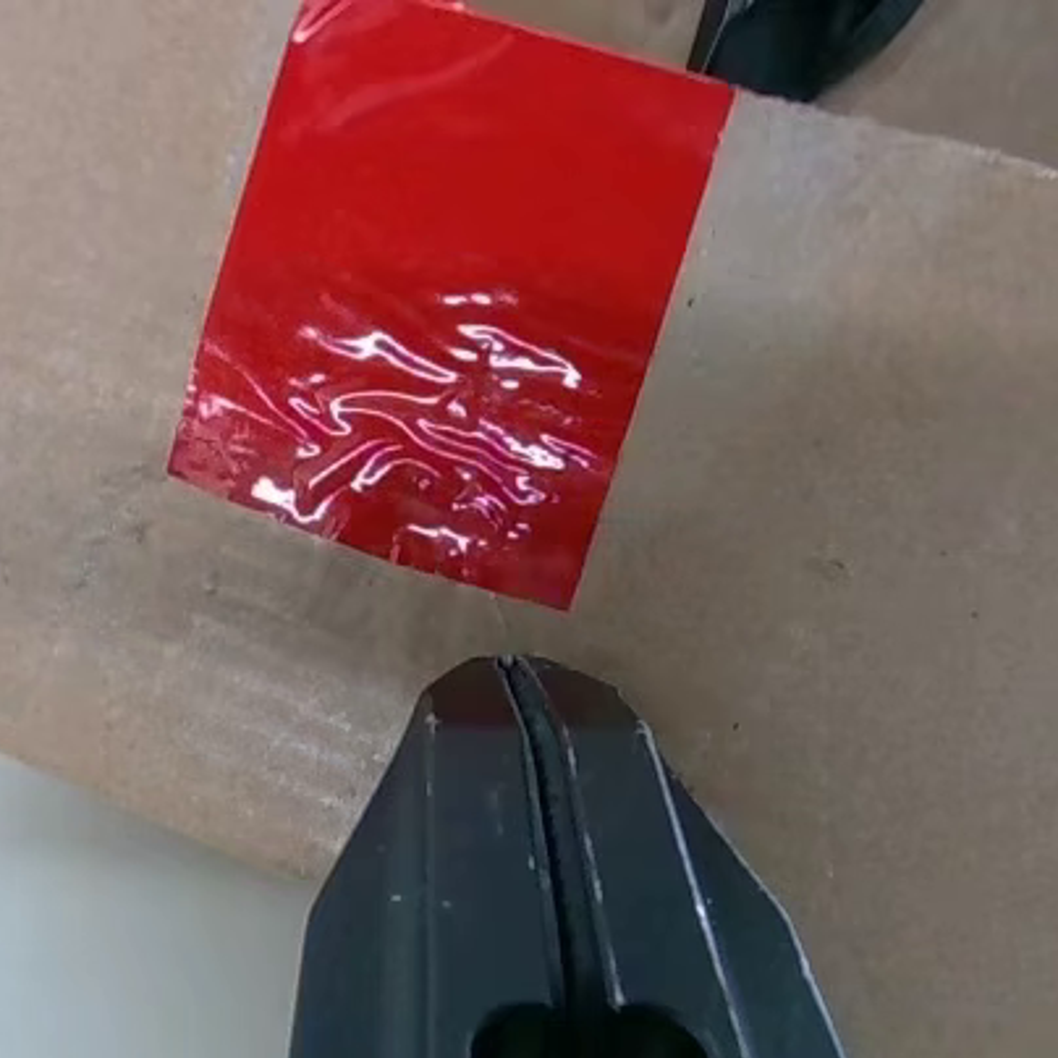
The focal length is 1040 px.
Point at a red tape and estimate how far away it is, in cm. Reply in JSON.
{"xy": [449, 289], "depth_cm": 9.9}
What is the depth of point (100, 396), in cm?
10.3
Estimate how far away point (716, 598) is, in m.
0.10
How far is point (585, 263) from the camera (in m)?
0.10
